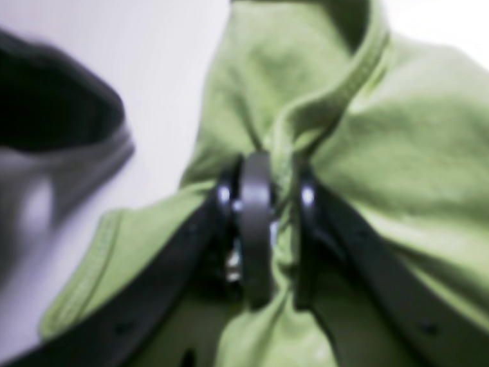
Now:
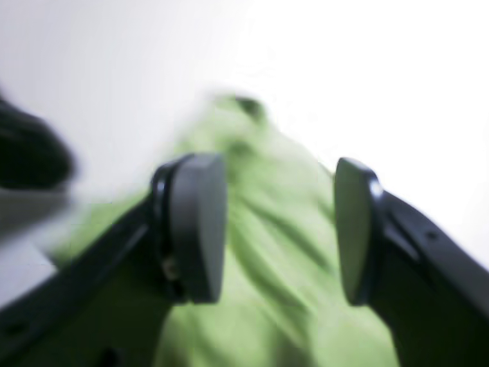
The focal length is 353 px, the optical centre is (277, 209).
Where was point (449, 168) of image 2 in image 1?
out of view
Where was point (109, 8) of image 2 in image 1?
out of view
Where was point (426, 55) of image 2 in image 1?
out of view
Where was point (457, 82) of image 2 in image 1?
out of view
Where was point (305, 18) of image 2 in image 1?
out of view
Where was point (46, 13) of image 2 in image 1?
out of view
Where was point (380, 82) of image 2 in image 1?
out of view
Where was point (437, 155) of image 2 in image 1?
out of view
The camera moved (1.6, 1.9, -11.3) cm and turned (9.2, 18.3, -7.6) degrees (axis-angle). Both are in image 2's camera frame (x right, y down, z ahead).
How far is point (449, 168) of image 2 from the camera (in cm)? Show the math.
Same point in image 1: out of view, so can't triangulate
Depth by eye: about 23.7 cm
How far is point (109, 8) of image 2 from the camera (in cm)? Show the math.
Same point in image 1: out of view, so can't triangulate
Depth by eye: about 29.5 cm
